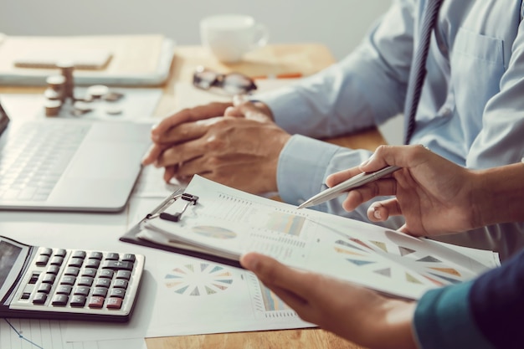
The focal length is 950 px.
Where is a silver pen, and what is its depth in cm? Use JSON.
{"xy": [347, 186], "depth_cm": 88.8}
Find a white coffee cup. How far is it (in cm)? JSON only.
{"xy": [232, 36], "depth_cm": 147.4}
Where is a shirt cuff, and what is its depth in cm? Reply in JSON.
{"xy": [303, 168], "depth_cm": 103.9}
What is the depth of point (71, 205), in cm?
98.8
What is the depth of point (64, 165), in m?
1.074
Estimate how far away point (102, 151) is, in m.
1.115
